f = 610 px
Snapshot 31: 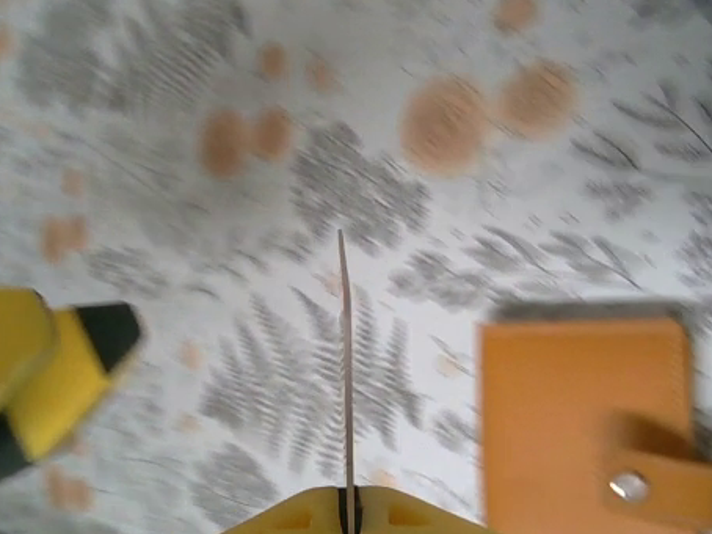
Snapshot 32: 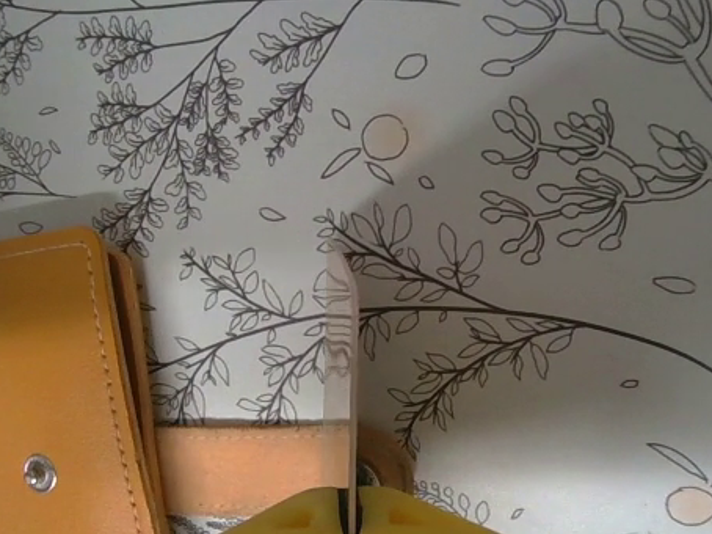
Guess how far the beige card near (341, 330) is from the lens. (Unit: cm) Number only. 12.0
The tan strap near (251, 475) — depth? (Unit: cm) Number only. 13.4
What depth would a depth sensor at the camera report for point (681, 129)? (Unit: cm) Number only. 10.6
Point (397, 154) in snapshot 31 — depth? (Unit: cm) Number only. 28.3
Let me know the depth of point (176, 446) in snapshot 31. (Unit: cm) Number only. 38.7
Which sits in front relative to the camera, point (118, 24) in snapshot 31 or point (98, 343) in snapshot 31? point (98, 343) in snapshot 31
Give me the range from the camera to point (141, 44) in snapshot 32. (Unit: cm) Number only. 12.9
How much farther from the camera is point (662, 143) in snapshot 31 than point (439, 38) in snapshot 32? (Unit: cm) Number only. 10.2
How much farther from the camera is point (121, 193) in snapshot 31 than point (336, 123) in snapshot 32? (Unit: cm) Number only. 30.2
